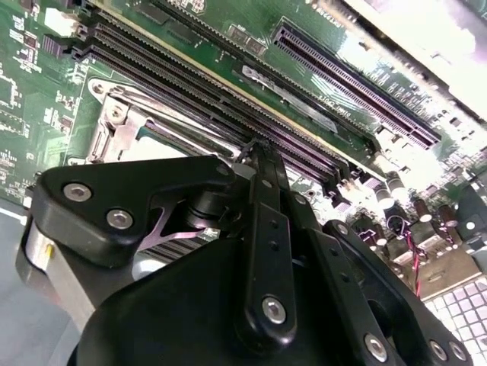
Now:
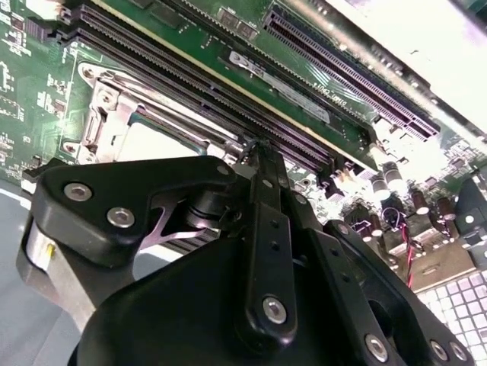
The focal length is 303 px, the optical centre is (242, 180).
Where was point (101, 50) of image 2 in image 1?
[113, 66]
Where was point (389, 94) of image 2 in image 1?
[393, 104]
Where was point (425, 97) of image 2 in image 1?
[444, 98]
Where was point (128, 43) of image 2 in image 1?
[140, 59]
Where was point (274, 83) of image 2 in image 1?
[284, 95]
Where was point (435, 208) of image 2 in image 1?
[436, 216]
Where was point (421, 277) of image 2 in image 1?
[427, 284]
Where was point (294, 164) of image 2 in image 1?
[299, 175]
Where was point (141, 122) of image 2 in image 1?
[150, 136]
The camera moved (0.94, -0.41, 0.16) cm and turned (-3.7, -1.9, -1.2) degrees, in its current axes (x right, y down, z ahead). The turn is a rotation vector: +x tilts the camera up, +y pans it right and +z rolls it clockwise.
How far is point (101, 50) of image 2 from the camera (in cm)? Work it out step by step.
Same point in image 1: (113, 66)
Lens distortion: small
Without the rotation = (113, 66) rotated by (3.7, 1.9, 1.2) degrees = (124, 42)
Shift in x = 124 - 101 = 23 px
Pixels from centre = 124 - 242 = -118 px
Depth = (focal length * move right - pixels from centre * move ahead) / shift = (303 * 0.94 - (-118) * 0.16) / 23 = (284.82 - (-18.88)) / 23 = 303.7 / 23 = 13.2 cm
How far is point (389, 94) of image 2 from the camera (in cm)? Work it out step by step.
Same point in image 1: (393, 104)
Lens distortion: small
Without the rotation = (393, 104) rotated by (3.7, 1.9, 1.2) degrees = (411, 85)
Shift in x = 411 - 389 = 22 px
Pixels from centre = 411 - 242 = 169 px
Depth = (focal length * move right - pixels from centre * move ahead) / shift = (303 * 0.94 - 169 * 0.16) / 22 = (284.82 - 27.04) / 22 = 257.78 / 22 = 11.7 cm
